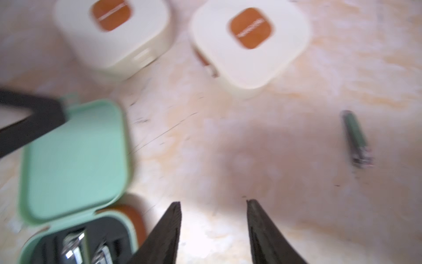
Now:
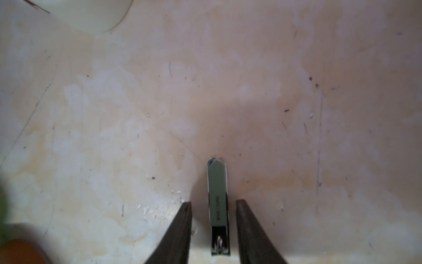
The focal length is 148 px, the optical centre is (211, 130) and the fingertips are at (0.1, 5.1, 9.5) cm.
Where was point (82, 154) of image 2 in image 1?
[201, 163]
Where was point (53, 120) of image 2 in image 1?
[189, 134]
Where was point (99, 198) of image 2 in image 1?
[201, 196]
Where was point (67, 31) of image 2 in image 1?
[218, 88]
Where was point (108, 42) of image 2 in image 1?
[242, 105]
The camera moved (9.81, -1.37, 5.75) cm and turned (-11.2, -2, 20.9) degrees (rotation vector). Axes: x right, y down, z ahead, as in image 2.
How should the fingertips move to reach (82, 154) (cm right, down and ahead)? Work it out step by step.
In image 1: (201, 163)
Lens distortion: small
Corrected for the turn = (201, 163) rotated by (11.2, 2, -20.9) degrees = (213, 135)
Shift in x = 213 − 82 = 131 px
Pixels from centre = 213 − 211 = 2 px
Depth = (focal length × move right − pixels from centre × move ahead) ÷ shift = (148 × 9.81 − 2 × 5.75) ÷ 131 = (1451.88 − 11.5) ÷ 131 = 1440.38 ÷ 131 = 11.0 cm
Right of the camera = (x − centre x) × depth ÷ focal length = (82 − 211) × 11.0 ÷ 148 = -9.6 cm
Down from the camera = (y − centre y) × depth ÷ focal length = (154 − 130) × 11.0 ÷ 148 = 1.8 cm
Offset = (right, down, depth) − fingertips = (-9.6, 1.8, 11.0) − (0.1, 5.1, 9.5) = (-9.7, -3.3, 1.5) cm
Between the fingers? no
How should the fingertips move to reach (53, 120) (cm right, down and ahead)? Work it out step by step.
In image 1: (189, 134)
Lens distortion: small
Corrected for the turn = (189, 134) rotated by (11.2, 2, -20.9) degrees = (192, 112)
Shift in x = 192 − 53 = 139 px
Pixels from centre = 192 − 211 = -19 px
Depth = (focal length × move right − pixels from centre × move ahead) ÷ shift = (148 × 9.81 − (-19) × 5.75) ÷ 139 = (1451.88 − (-109.25)) ÷ 139 = 1561.13 ÷ 139 = 11.2 cm
Right of the camera = (x − centre x) × depth ÷ focal length = (53 − 211) × 11.2 ÷ 148 = -12.0 cm
Down from the camera = (y − centre y) × depth ÷ focal length = (120 − 130) × 11.2 ÷ 148 = -0.8 cm
Offset = (right, down, depth) − fingertips = (-12.0, -0.8, 11.2) − (0.1, 5.1, 9.5) = (-12.1, -5.9, 1.7) cm
Between the fingers? no
